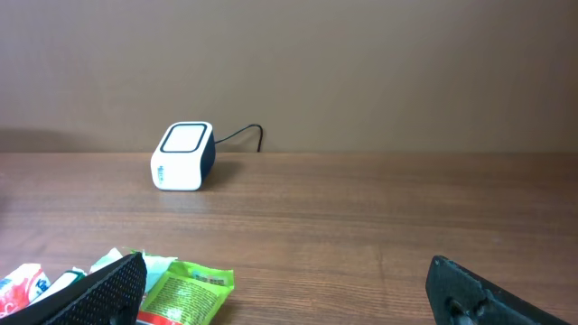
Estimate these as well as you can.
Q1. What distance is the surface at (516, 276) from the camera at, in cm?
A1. 31.2 centimetres

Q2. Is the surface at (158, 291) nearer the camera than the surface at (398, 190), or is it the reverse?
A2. The surface at (158, 291)

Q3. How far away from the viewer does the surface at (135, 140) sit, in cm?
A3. 67.2 centimetres

